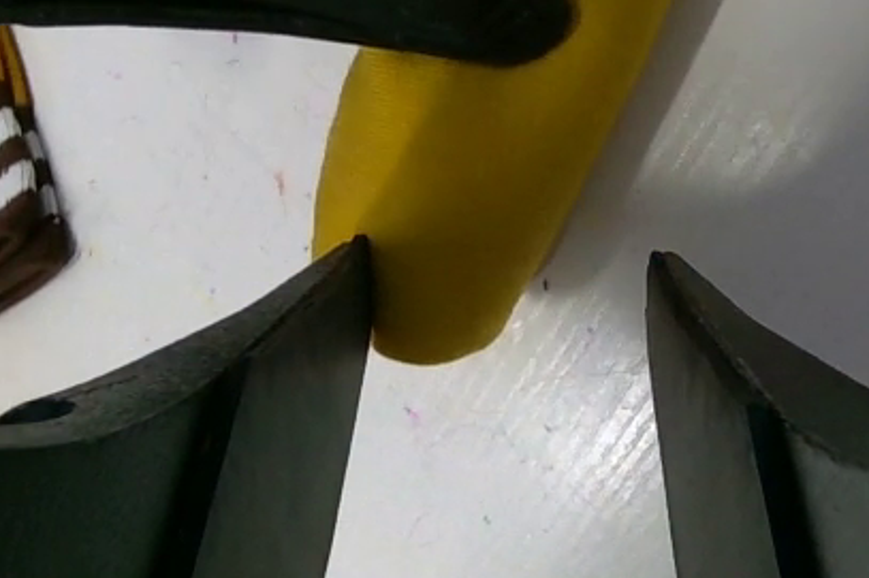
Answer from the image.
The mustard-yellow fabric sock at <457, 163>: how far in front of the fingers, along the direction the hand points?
Approx. 0.8 cm

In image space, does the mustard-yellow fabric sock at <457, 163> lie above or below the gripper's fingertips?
Above

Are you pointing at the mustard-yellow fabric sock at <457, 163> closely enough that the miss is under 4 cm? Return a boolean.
True

